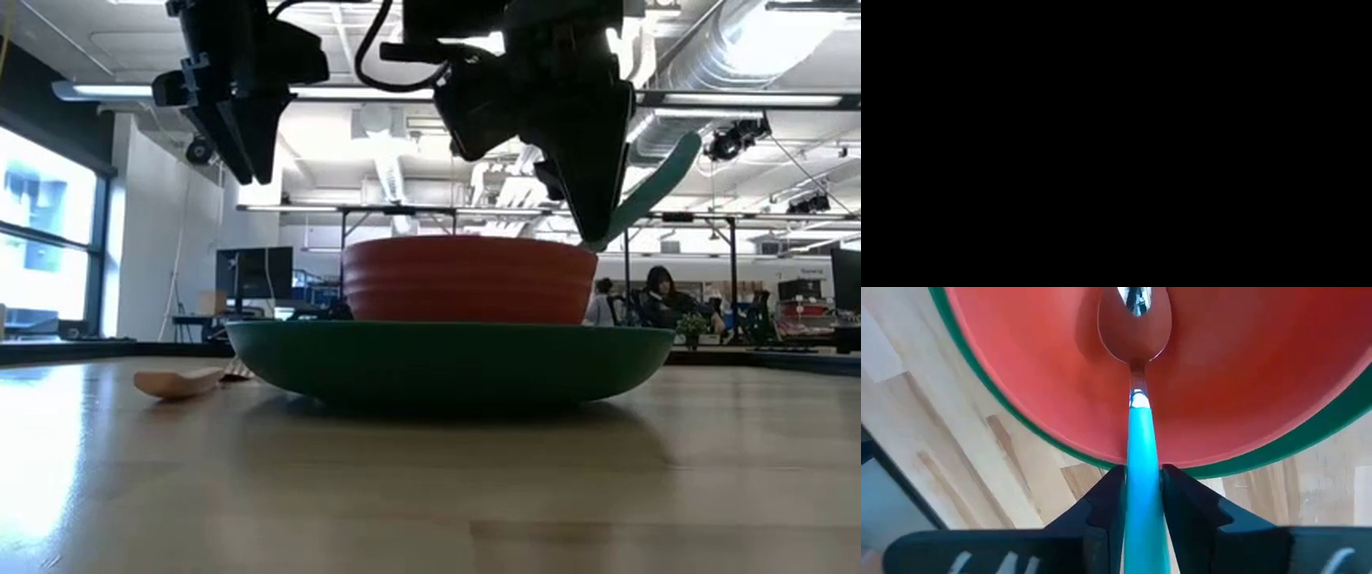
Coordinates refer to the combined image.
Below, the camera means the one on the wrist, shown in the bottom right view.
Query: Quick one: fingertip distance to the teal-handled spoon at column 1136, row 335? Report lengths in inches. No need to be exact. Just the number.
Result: 4
